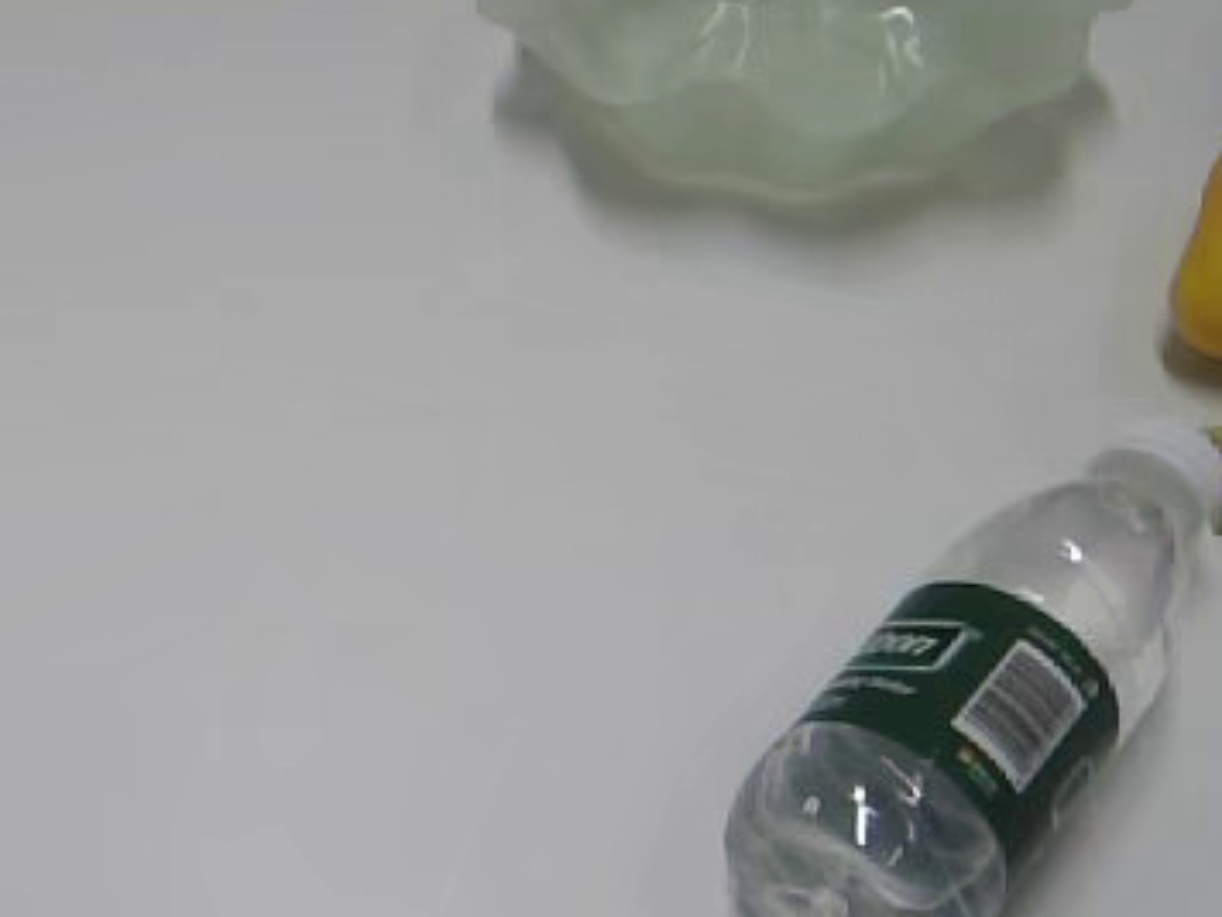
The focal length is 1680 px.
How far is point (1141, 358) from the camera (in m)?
0.517
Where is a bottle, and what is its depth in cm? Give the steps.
Location: (887, 825)
Endpoints: (895, 607), (1089, 777)
Size in the image = sqrt((1089 - 895)^2 + (777 - 607)^2) = 258 px
Actual size ≈ 5.6 cm
Distance from the camera = focal length * actual size / size in the image = 1680 * 5.6 / 258 = 36.5 cm
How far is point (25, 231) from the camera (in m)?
0.582
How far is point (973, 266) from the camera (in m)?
0.550
